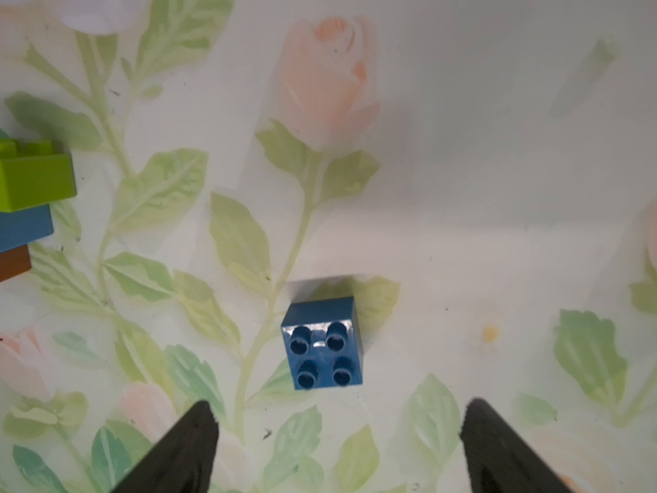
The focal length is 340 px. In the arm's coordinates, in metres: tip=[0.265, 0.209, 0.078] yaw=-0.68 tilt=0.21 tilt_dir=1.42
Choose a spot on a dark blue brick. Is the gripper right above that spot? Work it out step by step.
Dark blue brick: pixel (324, 348)
Going straight down, the gripper lands at: (356, 299)
Error right in the image ≈ -0.012 m
Error up in the image ≈ -0.016 m
Image right, in the arm's axes = (cos(yaw), sin(yaw)) = (cos(-0.68), sin(-0.68)) = (0.778, -0.629)
Image up, in the arm's axes = (-sin(yaw), cos(yaw)) = (0.629, 0.778)
Move = error right * image right + error up * image up = -0.012 * (0.778, -0.629) + (-0.016) * (0.629, 0.778) = (-0.019, -0.005) m
Target = tip + move = (0.265, 0.209) + (-0.019, -0.005) = (0.246, 0.204) m
Length of the move = sqrt((-0.019)^2 + (-0.005)^2) = 0.01965 m
Lined up (within 0.02 m)? 0.01965 < 0.02, so yes
